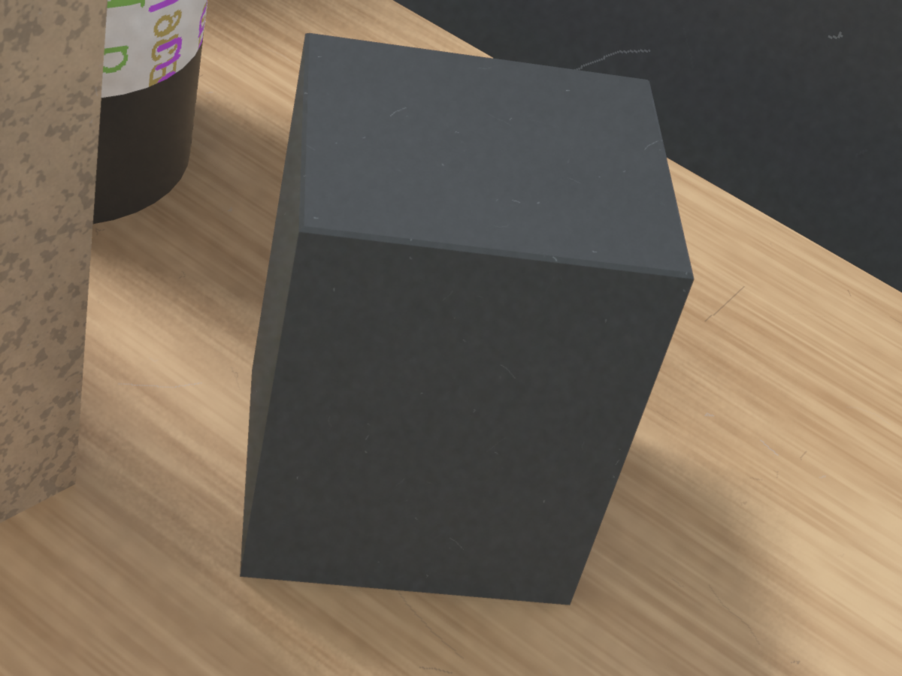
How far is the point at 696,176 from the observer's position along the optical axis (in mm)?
508

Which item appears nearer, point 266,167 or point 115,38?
point 115,38

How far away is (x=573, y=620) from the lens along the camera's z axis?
37.5 cm

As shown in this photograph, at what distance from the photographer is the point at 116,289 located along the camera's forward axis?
1.391 ft

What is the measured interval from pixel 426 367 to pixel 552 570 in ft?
0.221

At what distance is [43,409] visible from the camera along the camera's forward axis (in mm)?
351

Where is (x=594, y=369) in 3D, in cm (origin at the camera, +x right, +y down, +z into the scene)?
(2.7, 0.6, 32.7)

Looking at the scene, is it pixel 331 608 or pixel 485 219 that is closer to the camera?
pixel 485 219

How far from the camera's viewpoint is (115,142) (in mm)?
425

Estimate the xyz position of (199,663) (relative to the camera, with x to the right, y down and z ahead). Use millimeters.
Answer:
(-51, 66, 347)

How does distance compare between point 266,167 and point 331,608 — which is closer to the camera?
point 331,608

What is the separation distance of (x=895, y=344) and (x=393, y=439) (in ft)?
0.614

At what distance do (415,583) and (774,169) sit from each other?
256 millimetres

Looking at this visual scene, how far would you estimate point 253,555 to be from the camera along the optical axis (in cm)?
36.0

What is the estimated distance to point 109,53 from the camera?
0.406 metres

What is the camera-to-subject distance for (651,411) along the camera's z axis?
0.429 m

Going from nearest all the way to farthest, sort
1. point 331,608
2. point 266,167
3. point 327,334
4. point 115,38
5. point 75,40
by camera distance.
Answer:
1. point 75,40
2. point 327,334
3. point 331,608
4. point 115,38
5. point 266,167

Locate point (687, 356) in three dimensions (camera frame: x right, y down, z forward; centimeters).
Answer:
(6.2, 0.5, 44.7)

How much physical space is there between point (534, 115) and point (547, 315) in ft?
0.152

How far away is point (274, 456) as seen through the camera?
340mm

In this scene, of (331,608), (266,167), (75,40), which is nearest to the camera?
(75,40)

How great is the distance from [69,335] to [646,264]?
0.117 m
